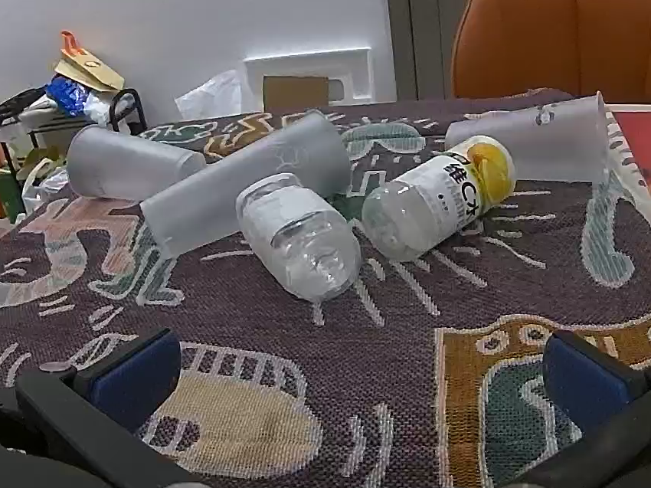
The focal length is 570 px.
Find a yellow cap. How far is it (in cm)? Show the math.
Location: (493, 171)
Edge pixels: (474, 137), (507, 198)
Size in the image = √((507 − 474)² + (198 − 137)²) = 69 px
Physical size ≈ 5.8 cm
Distance from the camera = focal length × physical size / size in the image = 570 × 5.8 / 69 = 47.9 cm
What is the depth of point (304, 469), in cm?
28.2
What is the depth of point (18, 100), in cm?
203.0
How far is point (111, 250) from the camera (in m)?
0.51
